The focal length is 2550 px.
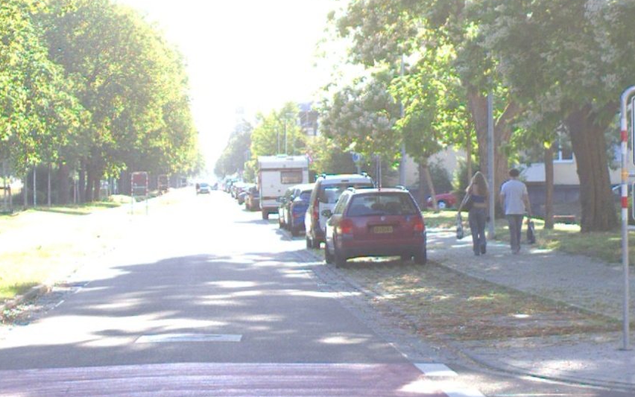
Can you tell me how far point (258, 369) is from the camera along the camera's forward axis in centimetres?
2056

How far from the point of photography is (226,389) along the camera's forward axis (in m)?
18.5

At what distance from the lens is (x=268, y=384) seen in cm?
1892

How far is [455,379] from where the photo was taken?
19572 mm

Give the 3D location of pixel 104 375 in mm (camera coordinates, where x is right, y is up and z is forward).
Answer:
(-1694, -1401, 20313)

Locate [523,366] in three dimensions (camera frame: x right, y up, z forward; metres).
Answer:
(1.67, -1.35, 20.79)

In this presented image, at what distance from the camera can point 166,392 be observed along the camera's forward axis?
18415 millimetres

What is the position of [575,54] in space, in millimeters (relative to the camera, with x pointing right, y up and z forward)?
(5107, 2841, 50511)

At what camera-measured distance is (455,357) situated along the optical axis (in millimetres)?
22114

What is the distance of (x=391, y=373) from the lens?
20.0 metres

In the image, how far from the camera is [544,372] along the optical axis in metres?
20.1

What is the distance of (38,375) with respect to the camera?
20602 mm
